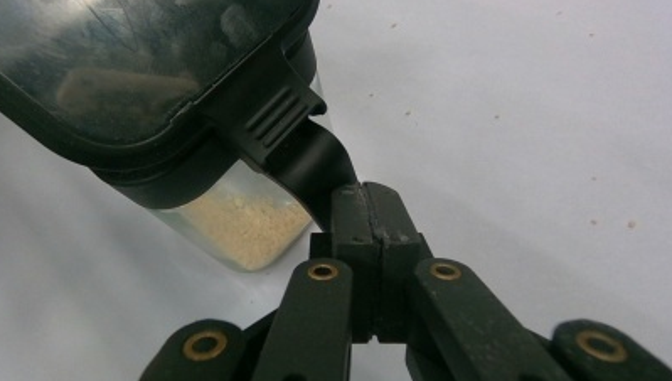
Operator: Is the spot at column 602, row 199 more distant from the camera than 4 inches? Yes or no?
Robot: yes
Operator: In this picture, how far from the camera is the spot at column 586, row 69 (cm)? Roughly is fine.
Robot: 18 centimetres
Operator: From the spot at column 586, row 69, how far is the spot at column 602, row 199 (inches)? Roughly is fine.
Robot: 3 inches
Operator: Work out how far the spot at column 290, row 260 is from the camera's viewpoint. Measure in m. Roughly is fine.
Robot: 0.16 metres
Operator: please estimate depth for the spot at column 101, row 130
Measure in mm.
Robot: 81 millimetres
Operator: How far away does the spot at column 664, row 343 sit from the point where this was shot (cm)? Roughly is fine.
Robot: 12 centimetres
